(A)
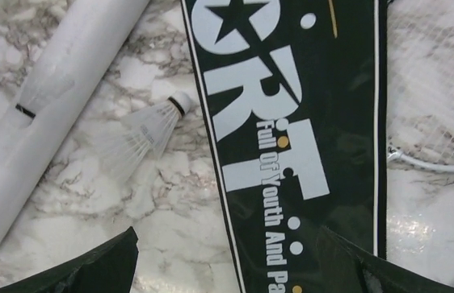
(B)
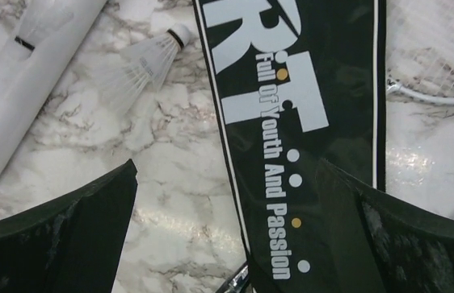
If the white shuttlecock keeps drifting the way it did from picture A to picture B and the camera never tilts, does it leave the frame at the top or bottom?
top
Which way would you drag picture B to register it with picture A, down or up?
down
